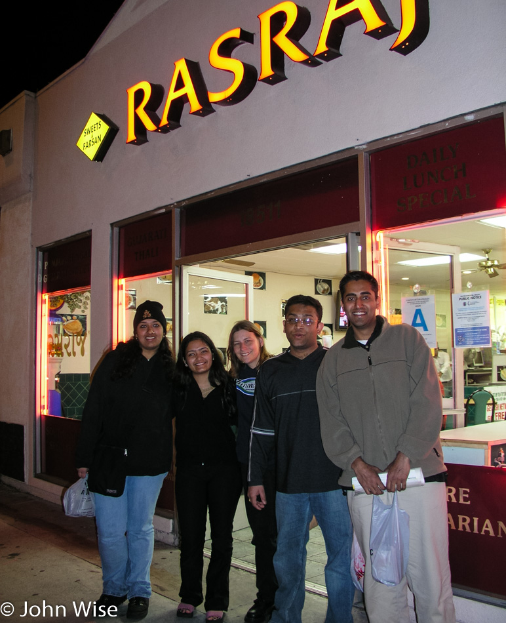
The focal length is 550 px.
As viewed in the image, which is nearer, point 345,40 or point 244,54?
point 345,40

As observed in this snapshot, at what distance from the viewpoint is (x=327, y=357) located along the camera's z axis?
3000 mm

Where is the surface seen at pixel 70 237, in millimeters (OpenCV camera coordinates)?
(-2250, -917, 6781)

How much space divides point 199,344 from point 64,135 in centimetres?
463

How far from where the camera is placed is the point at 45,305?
7.38 metres

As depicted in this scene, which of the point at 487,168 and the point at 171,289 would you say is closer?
the point at 487,168

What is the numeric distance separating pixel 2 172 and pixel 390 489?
731 cm

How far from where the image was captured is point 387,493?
272 centimetres

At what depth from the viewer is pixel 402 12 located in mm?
3467

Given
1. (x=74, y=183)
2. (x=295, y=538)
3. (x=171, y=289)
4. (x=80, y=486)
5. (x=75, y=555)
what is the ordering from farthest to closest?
(x=74, y=183) → (x=171, y=289) → (x=75, y=555) → (x=80, y=486) → (x=295, y=538)

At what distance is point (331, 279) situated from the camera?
1198 cm

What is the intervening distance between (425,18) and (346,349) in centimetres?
216

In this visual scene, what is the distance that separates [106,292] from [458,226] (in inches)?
151

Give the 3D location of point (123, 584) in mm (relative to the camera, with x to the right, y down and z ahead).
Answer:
(-863, 1821, 3670)

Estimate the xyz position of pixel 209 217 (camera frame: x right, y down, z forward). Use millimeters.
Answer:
(-404, -871, 5094)

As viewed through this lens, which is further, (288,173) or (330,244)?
(330,244)

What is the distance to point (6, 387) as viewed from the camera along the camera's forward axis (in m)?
7.73

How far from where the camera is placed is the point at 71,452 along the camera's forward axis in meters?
6.57

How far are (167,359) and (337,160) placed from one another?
1.89 metres

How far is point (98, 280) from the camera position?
6.23 m

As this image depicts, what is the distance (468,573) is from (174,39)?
5181 mm

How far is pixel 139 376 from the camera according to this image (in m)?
3.81

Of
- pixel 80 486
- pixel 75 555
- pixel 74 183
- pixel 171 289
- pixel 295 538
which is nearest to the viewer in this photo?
pixel 295 538
